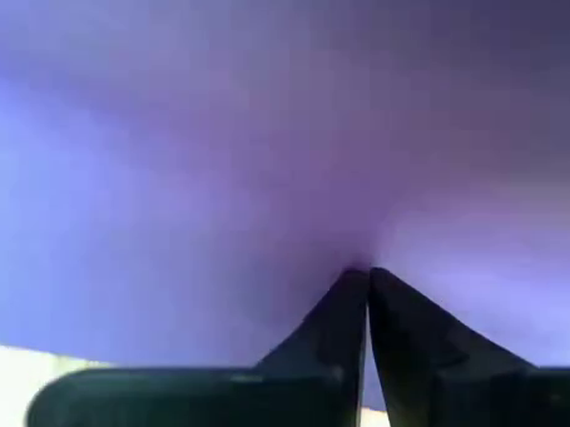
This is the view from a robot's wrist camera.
depth reading for the spot at pixel (29, 184): 9 centimeters
the spot at pixel (33, 341) depth from viewpoint: 9 centimeters
the spot at pixel (97, 254) camera range: 9 centimeters
distance from camera to the spot at pixel (400, 402): 7 centimeters
the spot at pixel (29, 184) to the spot at pixel (33, 341) dist: 3 centimeters
depth order the spot at pixel (421, 373) vs the spot at pixel (21, 341) - farther: The spot at pixel (21, 341)
